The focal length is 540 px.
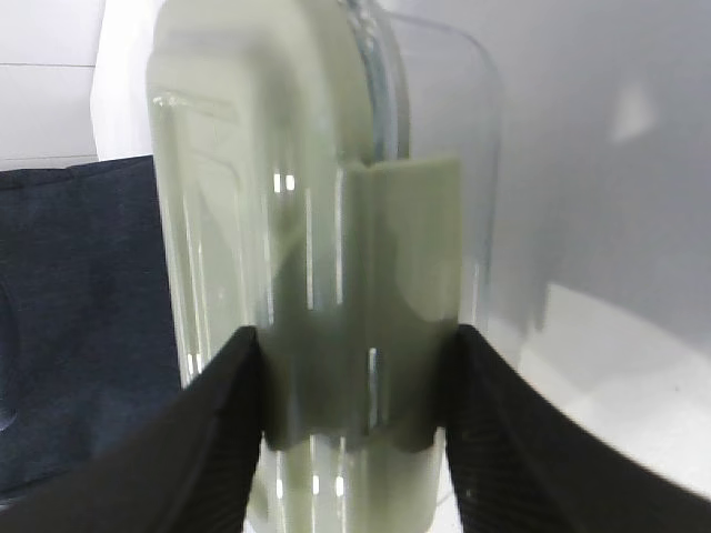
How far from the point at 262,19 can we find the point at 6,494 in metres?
0.38

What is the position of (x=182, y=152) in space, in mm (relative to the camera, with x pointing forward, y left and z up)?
(141, 45, 24)

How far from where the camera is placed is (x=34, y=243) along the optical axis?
1.220 ft

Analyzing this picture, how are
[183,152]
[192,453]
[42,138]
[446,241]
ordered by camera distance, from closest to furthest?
1. [192,453]
2. [446,241]
3. [183,152]
4. [42,138]

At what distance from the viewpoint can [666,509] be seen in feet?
0.19

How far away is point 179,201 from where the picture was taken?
149 mm

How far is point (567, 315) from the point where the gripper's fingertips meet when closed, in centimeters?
6.3

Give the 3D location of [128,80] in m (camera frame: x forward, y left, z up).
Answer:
(0.617, 0.258, 0.187)

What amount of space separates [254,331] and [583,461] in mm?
65

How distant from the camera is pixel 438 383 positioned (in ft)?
0.36

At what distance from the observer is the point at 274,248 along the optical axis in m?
0.10

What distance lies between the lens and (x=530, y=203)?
0.15 meters

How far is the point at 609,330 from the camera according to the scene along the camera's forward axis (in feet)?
0.45

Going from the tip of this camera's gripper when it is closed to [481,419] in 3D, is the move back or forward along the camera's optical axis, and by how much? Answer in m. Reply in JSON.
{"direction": "back", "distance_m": 0.034}

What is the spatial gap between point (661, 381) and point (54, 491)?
12.2cm

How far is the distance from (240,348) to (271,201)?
2.8cm

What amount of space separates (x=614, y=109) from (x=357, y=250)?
7.6 cm

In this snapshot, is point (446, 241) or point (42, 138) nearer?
point (446, 241)

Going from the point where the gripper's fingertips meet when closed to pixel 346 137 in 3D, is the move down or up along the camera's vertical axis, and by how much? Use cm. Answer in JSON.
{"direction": "up", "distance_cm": 4.3}

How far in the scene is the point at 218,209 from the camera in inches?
5.08

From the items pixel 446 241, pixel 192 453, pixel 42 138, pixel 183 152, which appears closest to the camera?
pixel 192 453

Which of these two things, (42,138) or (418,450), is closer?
(418,450)

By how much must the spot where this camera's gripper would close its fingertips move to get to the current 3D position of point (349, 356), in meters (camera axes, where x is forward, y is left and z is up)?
(-0.023, 0.000, 0.006)

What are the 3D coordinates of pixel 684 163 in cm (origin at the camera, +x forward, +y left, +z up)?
(11.5, -6.8, 1.7)

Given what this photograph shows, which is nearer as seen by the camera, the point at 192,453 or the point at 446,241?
the point at 192,453

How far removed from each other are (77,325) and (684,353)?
36.0 cm

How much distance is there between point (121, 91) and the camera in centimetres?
66.0
